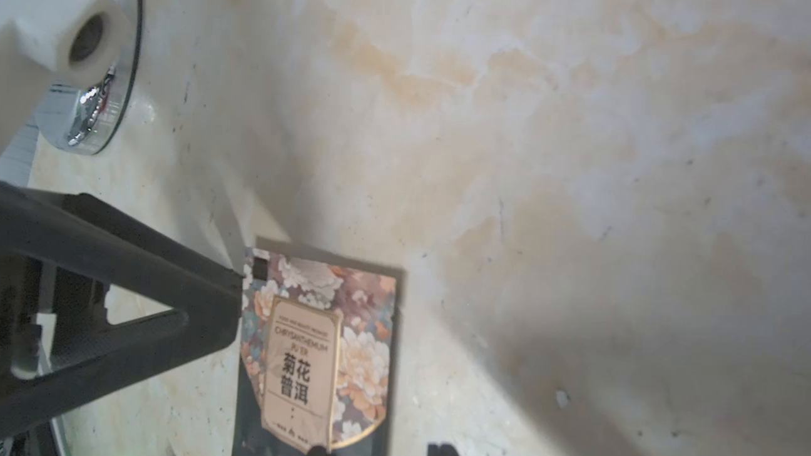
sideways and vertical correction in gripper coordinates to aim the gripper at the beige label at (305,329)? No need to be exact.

0.03 m left, then 0.02 m down.

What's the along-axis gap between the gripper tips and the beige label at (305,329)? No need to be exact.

0.06 m.

